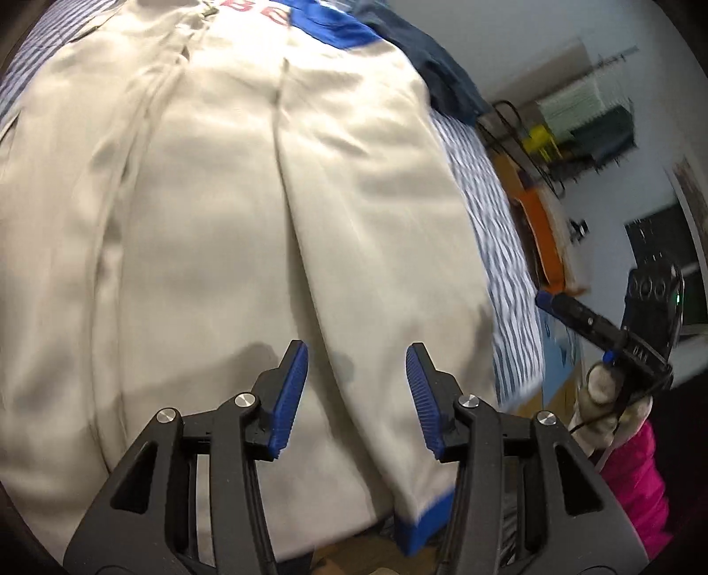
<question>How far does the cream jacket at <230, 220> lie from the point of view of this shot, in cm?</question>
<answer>13.7 centimeters or so.</answer>
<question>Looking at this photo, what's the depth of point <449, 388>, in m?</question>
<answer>About 0.087 meters.</answer>
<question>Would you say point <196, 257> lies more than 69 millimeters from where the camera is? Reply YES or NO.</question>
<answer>YES</answer>
